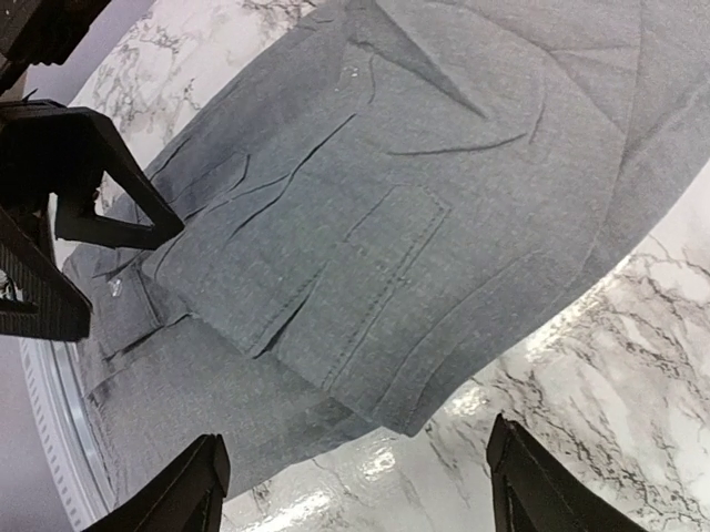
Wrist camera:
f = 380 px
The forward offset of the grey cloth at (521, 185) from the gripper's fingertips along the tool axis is 67 millimeters.
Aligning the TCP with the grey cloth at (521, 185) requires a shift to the right.
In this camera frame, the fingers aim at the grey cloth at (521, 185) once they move up.
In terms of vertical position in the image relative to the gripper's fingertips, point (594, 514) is further down.
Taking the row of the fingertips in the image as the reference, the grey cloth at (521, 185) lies above it.
